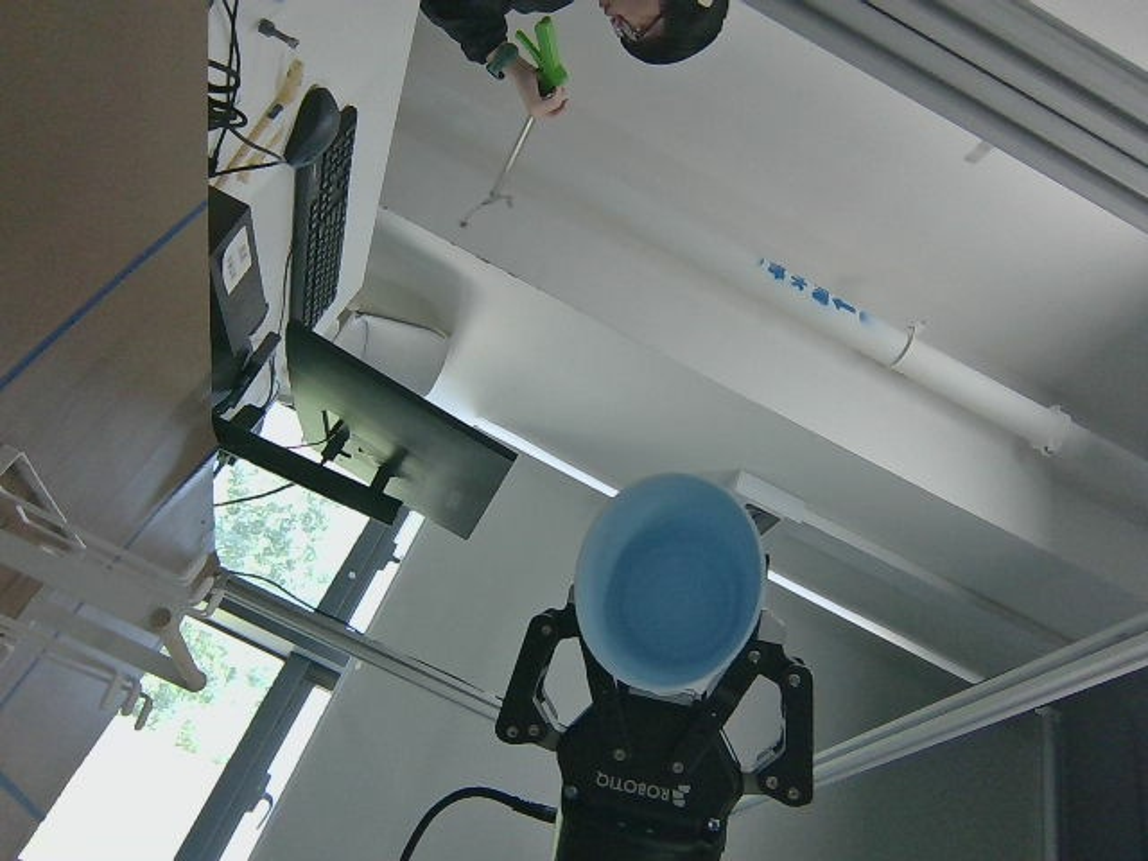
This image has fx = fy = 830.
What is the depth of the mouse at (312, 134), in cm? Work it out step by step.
Real size ≈ 10.3 cm
Endpoints: (301, 166), (328, 90)
Size in pixels = √((328 − 301)² + (166 − 90)²) = 81 px
Distance from the camera = focal length × real size / size in pixels = 830 × 10.3 / 81 = 105.5 cm
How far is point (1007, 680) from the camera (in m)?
0.857
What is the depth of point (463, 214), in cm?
241.3
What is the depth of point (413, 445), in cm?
110.8
